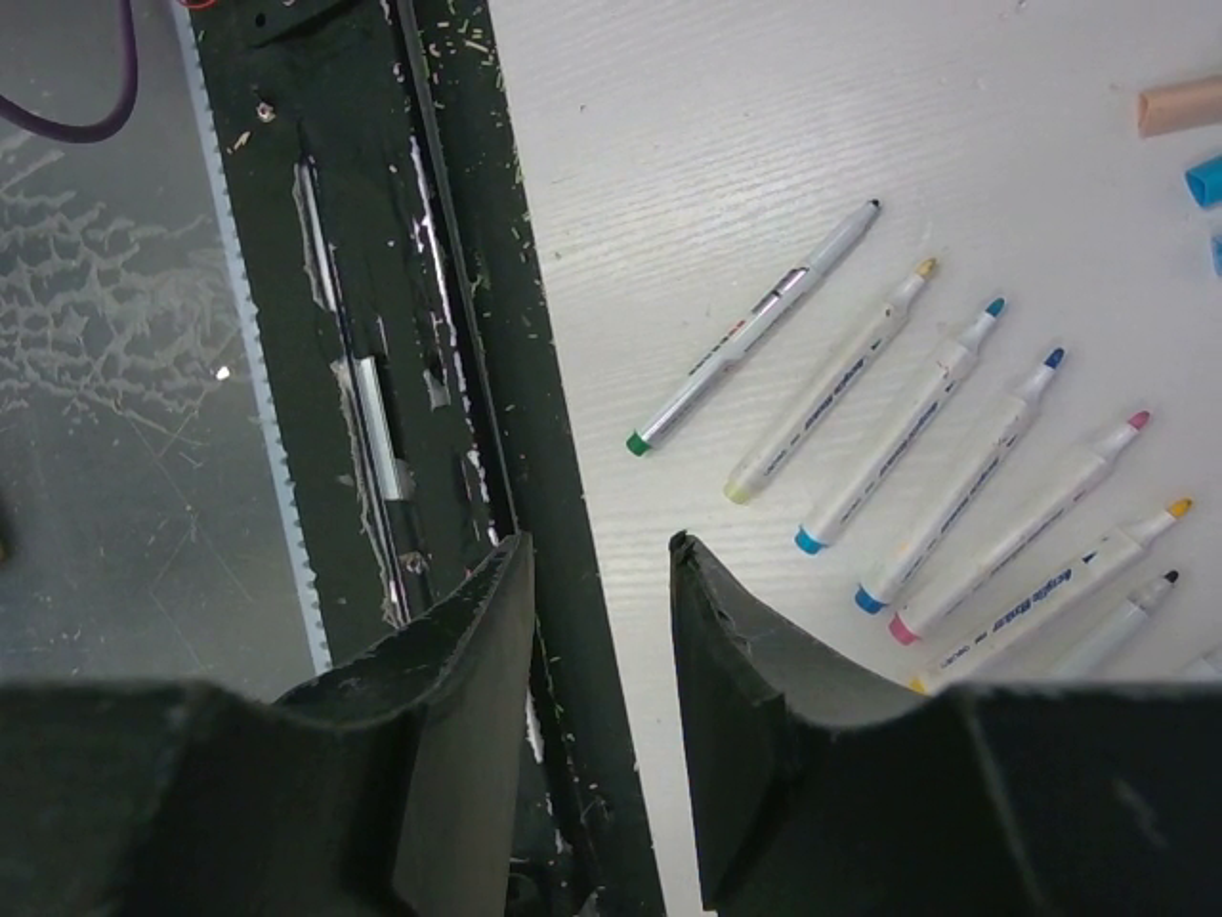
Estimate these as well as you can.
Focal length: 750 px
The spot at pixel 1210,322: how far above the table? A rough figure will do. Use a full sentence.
Relative to the table, the height of the spot at pixel 1210,322 is 0 cm.
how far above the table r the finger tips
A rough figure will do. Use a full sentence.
The fingertips are 16 cm off the table.
